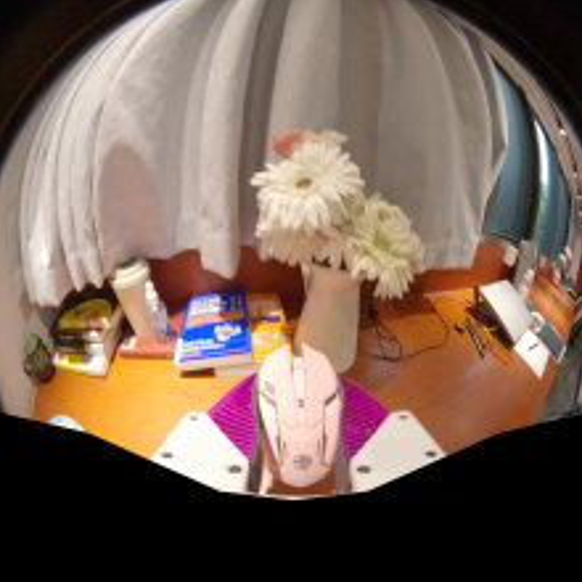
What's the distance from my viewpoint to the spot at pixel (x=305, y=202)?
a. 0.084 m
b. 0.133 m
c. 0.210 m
c.
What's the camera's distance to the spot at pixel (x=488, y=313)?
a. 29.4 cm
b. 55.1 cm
b.
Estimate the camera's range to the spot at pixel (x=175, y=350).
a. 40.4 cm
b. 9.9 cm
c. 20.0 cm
a.
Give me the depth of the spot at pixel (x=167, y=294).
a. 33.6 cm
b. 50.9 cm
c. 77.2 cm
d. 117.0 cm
b.
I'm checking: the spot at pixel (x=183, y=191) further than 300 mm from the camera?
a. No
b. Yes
b.
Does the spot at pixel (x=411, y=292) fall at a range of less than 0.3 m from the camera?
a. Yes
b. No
b.
